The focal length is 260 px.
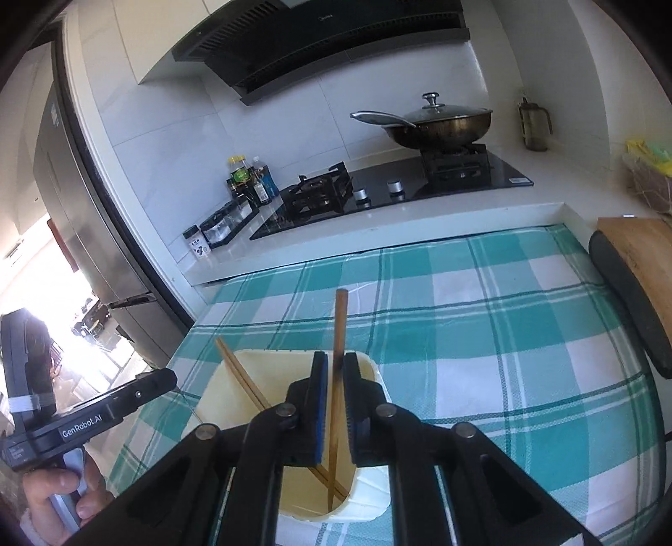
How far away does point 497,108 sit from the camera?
616 mm

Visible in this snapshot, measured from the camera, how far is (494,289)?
0.328m

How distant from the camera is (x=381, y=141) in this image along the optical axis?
0.853m

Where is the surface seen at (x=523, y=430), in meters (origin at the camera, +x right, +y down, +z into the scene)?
(0.191, 0.139, 0.175)

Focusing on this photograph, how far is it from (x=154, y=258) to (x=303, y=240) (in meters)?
0.477

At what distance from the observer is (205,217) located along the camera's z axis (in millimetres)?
842

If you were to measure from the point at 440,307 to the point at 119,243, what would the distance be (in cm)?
92.4

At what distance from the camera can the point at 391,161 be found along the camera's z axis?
86.4cm

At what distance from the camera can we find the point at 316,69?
2.122 ft

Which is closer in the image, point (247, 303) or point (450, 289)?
point (450, 289)

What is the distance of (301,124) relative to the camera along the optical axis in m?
0.872

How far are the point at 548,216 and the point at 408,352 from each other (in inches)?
15.37

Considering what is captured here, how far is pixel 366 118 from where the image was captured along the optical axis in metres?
0.381

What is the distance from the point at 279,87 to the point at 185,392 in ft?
3.237

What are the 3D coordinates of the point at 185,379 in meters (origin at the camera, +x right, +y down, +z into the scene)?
(-0.287, 0.173, 0.428)

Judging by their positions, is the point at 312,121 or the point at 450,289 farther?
the point at 312,121

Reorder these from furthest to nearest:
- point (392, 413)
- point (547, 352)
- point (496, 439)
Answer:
point (547, 352)
point (496, 439)
point (392, 413)
